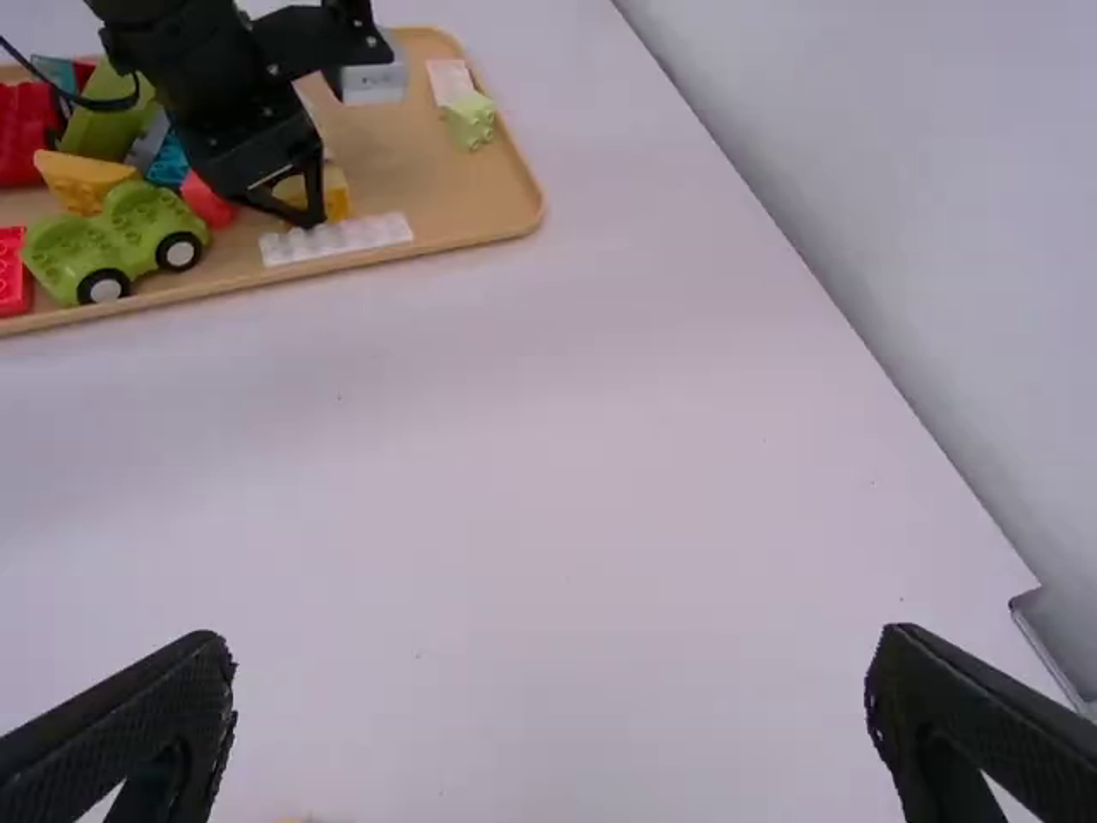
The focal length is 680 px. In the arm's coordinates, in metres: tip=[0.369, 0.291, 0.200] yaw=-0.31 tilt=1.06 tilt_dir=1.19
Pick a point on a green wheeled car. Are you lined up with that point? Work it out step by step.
Green wheeled car: pixel (86, 258)
Spot straight below the gripper: (490, 810)
Gap right in the picture ≈ -0.250 m
Gap up in the picture ≈ 0.275 m
Picture right, in the arm's axes = (cos(yaw), sin(yaw)) = (cos(-0.31), sin(-0.31)) = (0.952, -0.305)
Picture up, in the arm's axes = (-sin(yaw), cos(yaw)) = (0.305, 0.952)
Move = gap right * picture right + gap up * picture up = -0.250 * (0.952, -0.305) + 0.275 * (0.305, 0.952) = (-0.154, 0.338) m
Goal = tip + move = (0.369, 0.291) + (-0.154, 0.338) = (0.215, 0.629) m
Distance to move = sqrt((-0.154)^2 + 0.338^2) = 0.371 m
Lined up (within 0.02 m)? 0.371 >= 0.02, so no
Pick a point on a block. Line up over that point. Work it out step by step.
Block: pixel (199, 204)
Spot straight below the gripper: (490, 810)
Gap right in the picture ≈ -0.203 m
Gap up in the picture ≈ 0.332 m
Picture right, in the arm's axes = (cos(yaw), sin(yaw)) = (cos(-0.31), sin(-0.31)) = (0.952, -0.305)
Picture up, in the arm's axes = (-sin(yaw), cos(yaw)) = (0.305, 0.952)
Move = gap right * picture right + gap up * picture up = -0.203 * (0.952, -0.305) + 0.332 * (0.305, 0.952) = (-0.092, 0.378) m
Goal = tip + move = (0.369, 0.291) + (-0.092, 0.378) = (0.277, 0.669) m
Distance to move = sqrt((-0.092)^2 + 0.378^2) = 0.389 m
Already lined up (within 0.02 m)? 0.389 >= 0.02, so no
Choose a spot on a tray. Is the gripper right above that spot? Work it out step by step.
Tray: pixel (463, 198)
Spot straight below the gripper: (490, 810)
Gap right in the picture ≈ -0.038 m
Gap up in the picture ≈ 0.387 m
Picture right, in the arm's axes = (cos(yaw), sin(yaw)) = (cos(-0.31), sin(-0.31)) = (0.952, -0.305)
Picture up, in the arm's axes = (-sin(yaw), cos(yaw)) = (0.305, 0.952)
Move = gap right * picture right + gap up * picture up = -0.038 * (0.952, -0.305) + 0.387 * (0.305, 0.952) = (0.082, 0.380) m
Goal = tip + move = (0.369, 0.291) + (0.082, 0.380) = (0.451, 0.671) m
Distance to move = sqrt(0.082^2 + 0.380^2) = 0.389 m
Lined up (within 0.02 m)? 0.389 >= 0.02, so no
